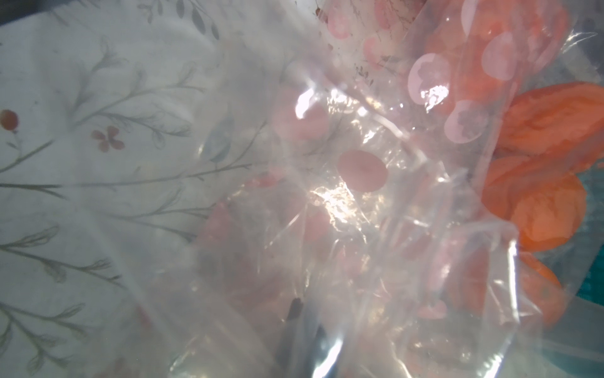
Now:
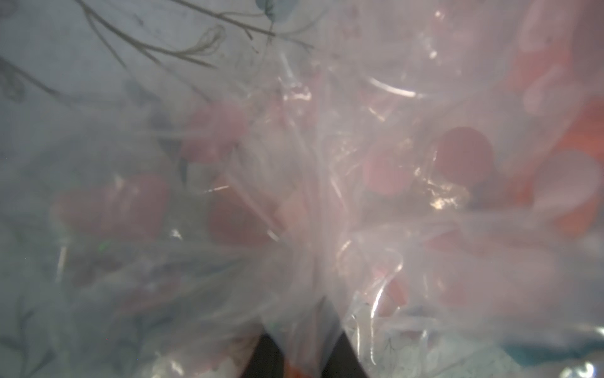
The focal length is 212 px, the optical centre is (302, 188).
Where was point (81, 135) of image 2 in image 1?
[99, 289]
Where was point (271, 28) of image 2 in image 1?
[216, 168]
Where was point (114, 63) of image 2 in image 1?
[114, 235]
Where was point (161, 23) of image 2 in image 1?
[141, 198]
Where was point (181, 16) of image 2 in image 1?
[152, 189]
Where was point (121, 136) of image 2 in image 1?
[124, 280]
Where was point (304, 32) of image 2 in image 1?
[241, 159]
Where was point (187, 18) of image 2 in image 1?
[157, 188]
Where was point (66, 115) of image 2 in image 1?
[89, 279]
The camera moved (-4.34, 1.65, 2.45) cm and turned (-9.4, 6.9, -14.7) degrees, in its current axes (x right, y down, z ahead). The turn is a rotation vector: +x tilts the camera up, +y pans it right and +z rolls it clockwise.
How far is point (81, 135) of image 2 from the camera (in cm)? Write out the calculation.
In image 1: (99, 289)
Lens distortion: small, but non-square pixels can throw off triangulation
Estimated depth: about 6.4 cm
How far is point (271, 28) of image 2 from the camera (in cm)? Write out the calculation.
In image 1: (216, 168)
Lens distortion: small, but non-square pixels can throw off triangulation
Estimated depth: about 8.5 cm
